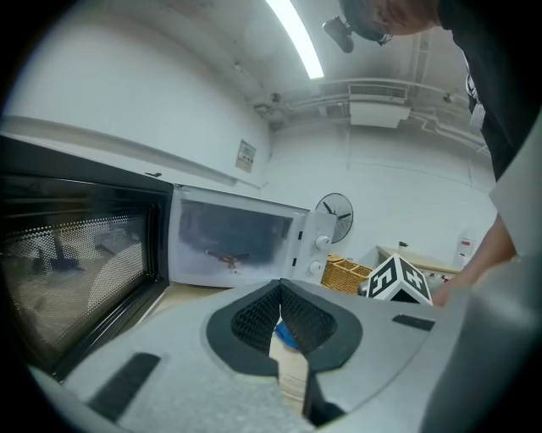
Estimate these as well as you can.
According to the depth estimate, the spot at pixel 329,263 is 43 cm from the camera.
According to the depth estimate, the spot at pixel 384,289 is 11 cm from the camera.
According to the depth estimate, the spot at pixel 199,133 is 142 cm from the camera.
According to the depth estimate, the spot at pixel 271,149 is 269 cm from the camera.
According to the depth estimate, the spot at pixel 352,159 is 191 cm from the camera.
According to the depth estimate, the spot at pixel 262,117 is 226 cm from the camera.
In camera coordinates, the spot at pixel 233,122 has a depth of 178 cm.
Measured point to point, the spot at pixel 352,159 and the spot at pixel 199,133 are 244 cm apart.
